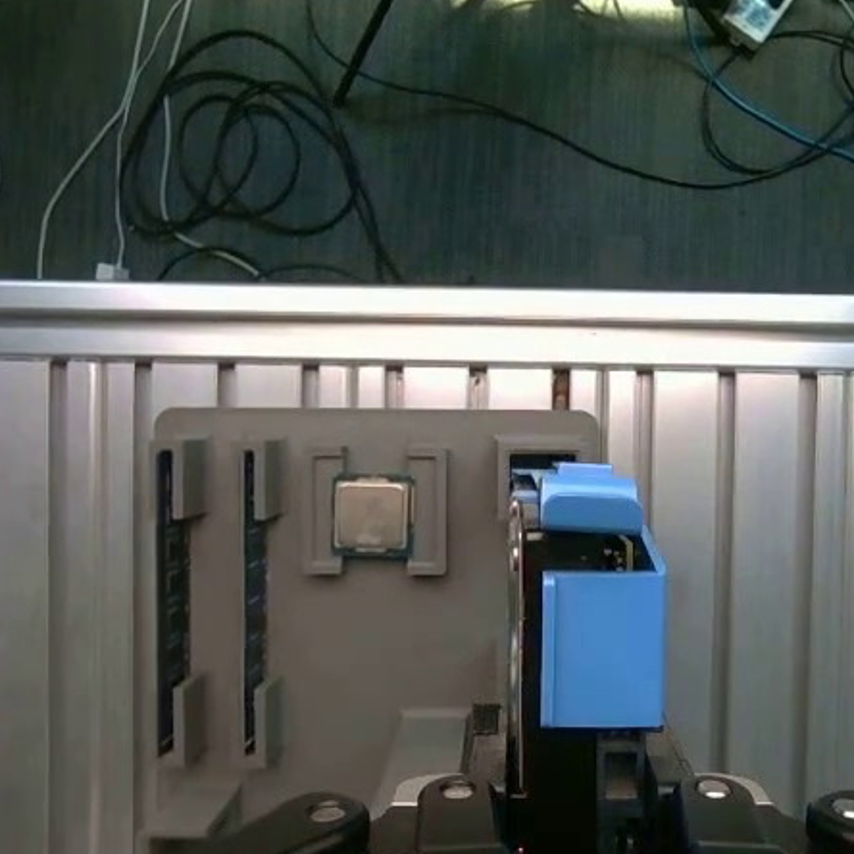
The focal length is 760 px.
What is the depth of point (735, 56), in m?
1.198
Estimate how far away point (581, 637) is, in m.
0.115
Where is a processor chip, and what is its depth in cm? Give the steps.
Pixel: (370, 504)
Endpoints: (332, 514), (411, 518)
Span in pixels = √((411 - 332)² + (518 - 514)²) = 79 px
True span ≈ 3.6 cm
Depth = focal length × true span / span in pixels = 760 × 3.6 / 79 = 34.6 cm
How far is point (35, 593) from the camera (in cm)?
35.8
